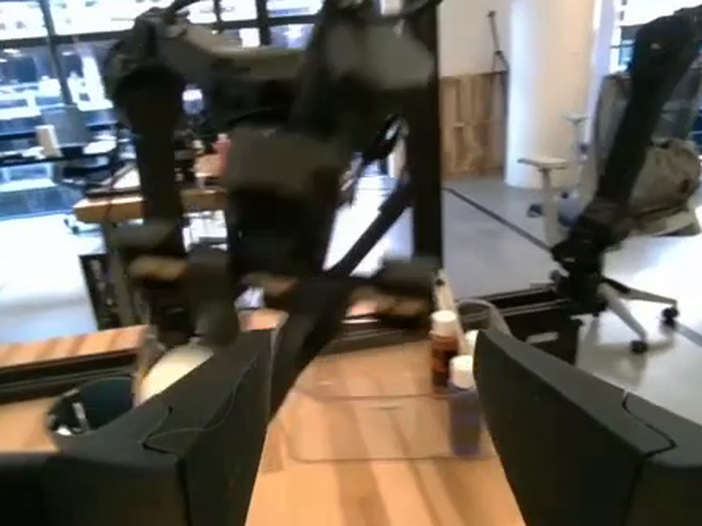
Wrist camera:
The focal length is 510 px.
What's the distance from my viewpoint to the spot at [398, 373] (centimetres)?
68

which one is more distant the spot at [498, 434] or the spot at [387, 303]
spot at [387, 303]

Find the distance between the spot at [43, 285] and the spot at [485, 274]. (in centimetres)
286

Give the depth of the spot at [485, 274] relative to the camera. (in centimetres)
298

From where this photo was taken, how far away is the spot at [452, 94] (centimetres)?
488

